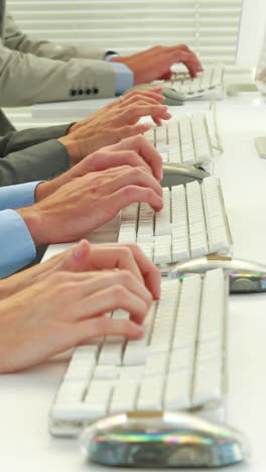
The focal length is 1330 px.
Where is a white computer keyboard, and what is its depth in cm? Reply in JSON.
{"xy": [152, 360], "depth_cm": 106.3}
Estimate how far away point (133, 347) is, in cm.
109.5
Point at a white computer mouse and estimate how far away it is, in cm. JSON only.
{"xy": [163, 442], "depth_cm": 95.7}
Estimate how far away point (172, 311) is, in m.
1.150
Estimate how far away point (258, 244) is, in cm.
138.0
